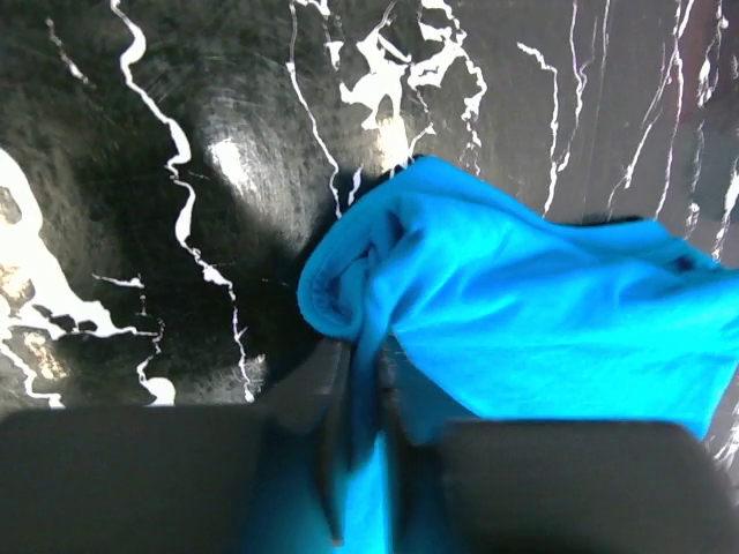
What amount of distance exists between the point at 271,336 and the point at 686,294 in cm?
18.0

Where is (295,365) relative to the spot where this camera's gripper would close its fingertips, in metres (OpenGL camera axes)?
(-0.023, -0.009, -0.001)

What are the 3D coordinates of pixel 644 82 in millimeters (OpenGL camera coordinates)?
(111, 81, -181)

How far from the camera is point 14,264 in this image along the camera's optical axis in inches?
4.06

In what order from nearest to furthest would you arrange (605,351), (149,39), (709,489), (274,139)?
1. (709,489)
2. (149,39)
3. (274,139)
4. (605,351)

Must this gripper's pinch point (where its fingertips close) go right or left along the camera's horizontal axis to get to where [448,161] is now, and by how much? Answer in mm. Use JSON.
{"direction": "right", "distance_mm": 28}

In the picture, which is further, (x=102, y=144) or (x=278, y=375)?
(x=278, y=375)

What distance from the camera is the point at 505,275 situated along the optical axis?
0.533ft

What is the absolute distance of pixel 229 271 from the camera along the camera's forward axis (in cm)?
12.8

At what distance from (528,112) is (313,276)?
0.315 feet

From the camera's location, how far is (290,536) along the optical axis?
65mm

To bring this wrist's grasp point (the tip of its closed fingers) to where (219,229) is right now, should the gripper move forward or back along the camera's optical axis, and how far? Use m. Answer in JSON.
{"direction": "back", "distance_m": 0.027}

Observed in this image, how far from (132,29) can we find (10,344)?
8.0cm

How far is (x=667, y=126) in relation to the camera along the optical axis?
198mm

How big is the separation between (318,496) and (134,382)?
0.238 ft

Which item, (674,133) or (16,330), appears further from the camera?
(674,133)

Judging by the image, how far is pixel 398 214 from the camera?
137 millimetres

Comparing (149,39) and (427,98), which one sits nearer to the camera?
(149,39)

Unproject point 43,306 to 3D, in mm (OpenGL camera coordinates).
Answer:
(-80, -6, -109)

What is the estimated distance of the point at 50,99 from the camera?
0.10 meters

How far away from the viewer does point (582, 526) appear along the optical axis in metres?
0.03

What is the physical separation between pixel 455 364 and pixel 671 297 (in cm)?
10.7

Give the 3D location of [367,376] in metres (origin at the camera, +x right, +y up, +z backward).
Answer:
(-0.001, -0.027, -0.127)

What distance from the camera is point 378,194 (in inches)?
5.42

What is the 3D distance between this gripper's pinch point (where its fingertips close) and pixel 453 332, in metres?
0.03

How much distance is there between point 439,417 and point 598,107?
15.4 centimetres

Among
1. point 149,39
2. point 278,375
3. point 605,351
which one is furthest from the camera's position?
point 605,351
